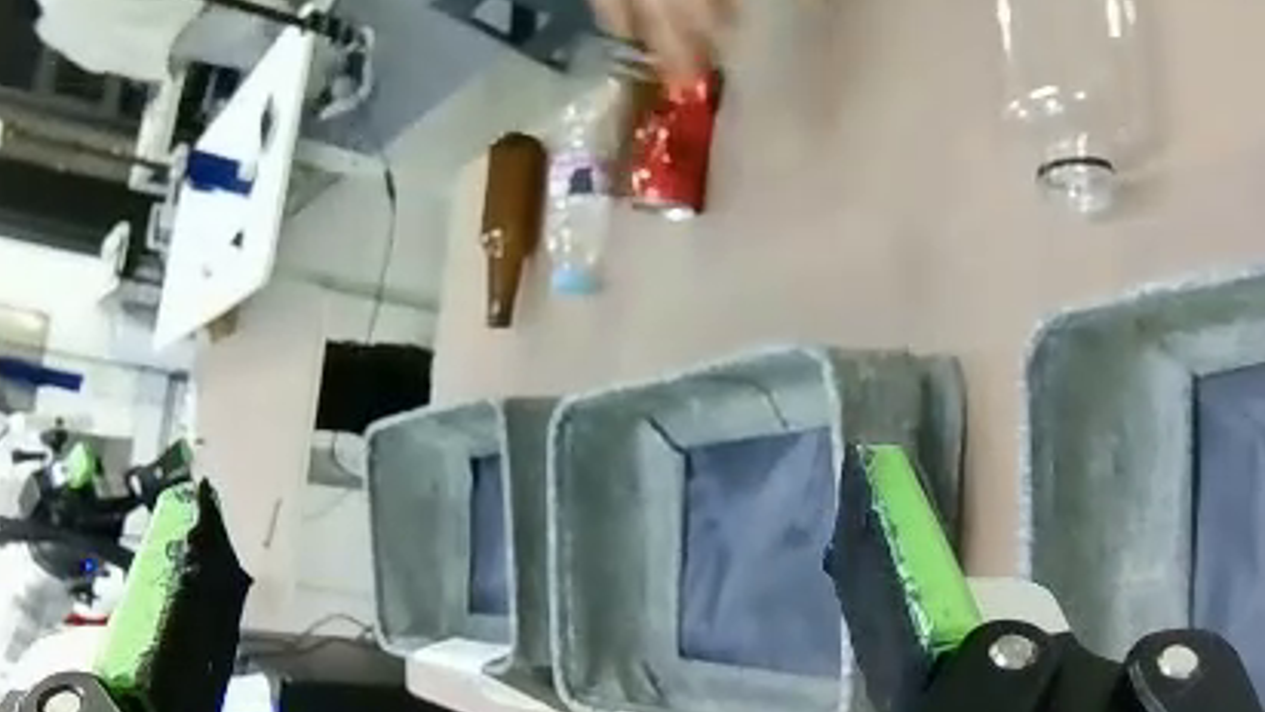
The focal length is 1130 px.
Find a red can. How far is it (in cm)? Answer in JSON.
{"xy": [670, 148], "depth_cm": 85.1}
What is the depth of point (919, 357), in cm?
62.6
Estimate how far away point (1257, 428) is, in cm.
41.6
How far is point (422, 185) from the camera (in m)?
3.52
